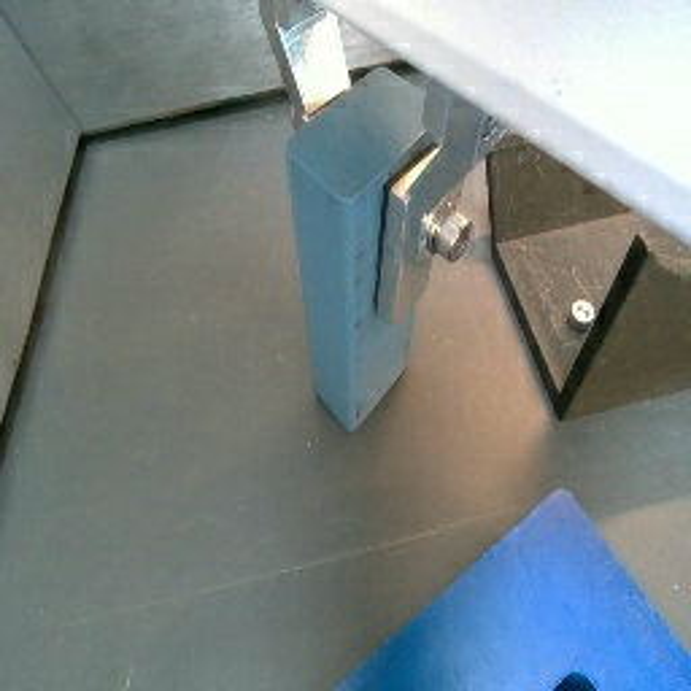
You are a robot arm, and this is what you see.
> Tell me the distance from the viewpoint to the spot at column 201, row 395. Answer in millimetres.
~203 millimetres.
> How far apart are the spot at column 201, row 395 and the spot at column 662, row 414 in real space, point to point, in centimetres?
~20.6 centimetres.
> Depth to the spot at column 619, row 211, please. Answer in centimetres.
~22.2 centimetres.
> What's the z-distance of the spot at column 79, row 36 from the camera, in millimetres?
~294 millimetres.
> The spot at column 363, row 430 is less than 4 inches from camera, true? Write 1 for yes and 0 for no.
0
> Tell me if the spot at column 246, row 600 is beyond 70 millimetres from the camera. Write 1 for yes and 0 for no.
1
